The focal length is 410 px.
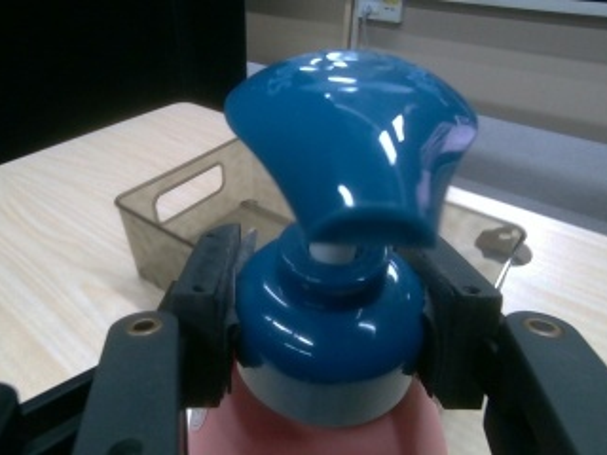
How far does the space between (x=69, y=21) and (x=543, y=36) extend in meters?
1.351

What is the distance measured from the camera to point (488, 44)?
138.3cm

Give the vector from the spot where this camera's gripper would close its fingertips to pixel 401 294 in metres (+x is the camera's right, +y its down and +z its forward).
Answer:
(0.017, 0.006, -0.033)

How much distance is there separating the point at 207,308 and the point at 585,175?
2222 mm

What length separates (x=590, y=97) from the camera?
132.2cm

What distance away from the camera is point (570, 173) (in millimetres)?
1894

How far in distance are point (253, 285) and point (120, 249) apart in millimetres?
338

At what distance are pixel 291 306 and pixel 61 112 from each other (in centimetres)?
117.7

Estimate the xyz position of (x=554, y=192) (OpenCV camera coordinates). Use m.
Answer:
(1.040, -0.146, 1.767)

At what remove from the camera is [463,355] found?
7.6cm

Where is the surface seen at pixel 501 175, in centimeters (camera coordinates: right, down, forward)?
(87.1, -23.0, 186.8)

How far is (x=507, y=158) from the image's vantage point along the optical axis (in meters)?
1.996

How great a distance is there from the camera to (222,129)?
0.598 meters

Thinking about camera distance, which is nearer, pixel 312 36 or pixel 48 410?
pixel 48 410

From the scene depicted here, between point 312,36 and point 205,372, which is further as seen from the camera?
point 312,36

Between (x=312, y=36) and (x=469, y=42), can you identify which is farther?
(x=312, y=36)

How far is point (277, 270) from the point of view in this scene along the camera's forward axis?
3.05 inches

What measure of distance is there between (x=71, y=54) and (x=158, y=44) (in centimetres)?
31.5

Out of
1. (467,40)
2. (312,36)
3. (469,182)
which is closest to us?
(467,40)

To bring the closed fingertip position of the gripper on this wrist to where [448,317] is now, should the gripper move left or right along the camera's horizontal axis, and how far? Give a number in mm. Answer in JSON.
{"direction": "right", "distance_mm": 24}

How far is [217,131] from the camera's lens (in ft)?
1.948

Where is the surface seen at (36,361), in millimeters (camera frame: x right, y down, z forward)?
(-188, 94, 278)

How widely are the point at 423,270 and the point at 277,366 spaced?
36 mm

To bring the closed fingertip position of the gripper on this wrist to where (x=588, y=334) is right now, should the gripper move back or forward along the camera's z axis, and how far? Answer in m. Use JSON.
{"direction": "forward", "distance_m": 0.209}

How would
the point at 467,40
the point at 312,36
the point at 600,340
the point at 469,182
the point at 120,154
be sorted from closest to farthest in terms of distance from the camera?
the point at 600,340 → the point at 120,154 → the point at 467,40 → the point at 312,36 → the point at 469,182

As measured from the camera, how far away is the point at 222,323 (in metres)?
0.074

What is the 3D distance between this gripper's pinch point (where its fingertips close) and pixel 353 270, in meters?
0.040
